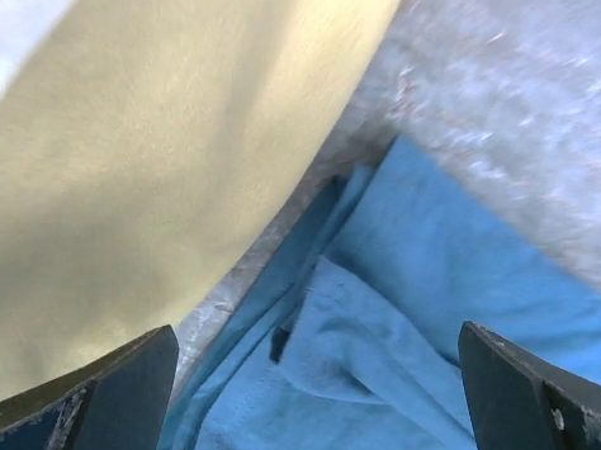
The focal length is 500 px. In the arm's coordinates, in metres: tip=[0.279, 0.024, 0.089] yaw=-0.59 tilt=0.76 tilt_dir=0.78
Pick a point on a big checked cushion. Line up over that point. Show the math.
Big checked cushion: at (138, 199)
Where the gripper would land: (285, 293)
Gap right in the picture ≈ -0.047 m
Gap up in the picture ≈ 0.041 m
Picture right, in the arm's axes = (cos(yaw), sin(yaw)) = (cos(-0.59), sin(-0.59)) = (0.831, -0.556)
Picture up, in the arm's axes = (-sin(yaw), cos(yaw)) = (0.556, 0.831)
Move = gap right * picture right + gap up * picture up = -0.047 * (0.831, -0.556) + 0.041 * (0.556, 0.831) = (-0.016, 0.060) m
Target = tip + move = (0.279, 0.024) + (-0.016, 0.060) = (0.263, 0.084) m
Distance to move = sqrt((-0.016)^2 + 0.060^2) = 0.062 m
Lined up before the move (within 0.02 m)? 0.062 >= 0.02, so no
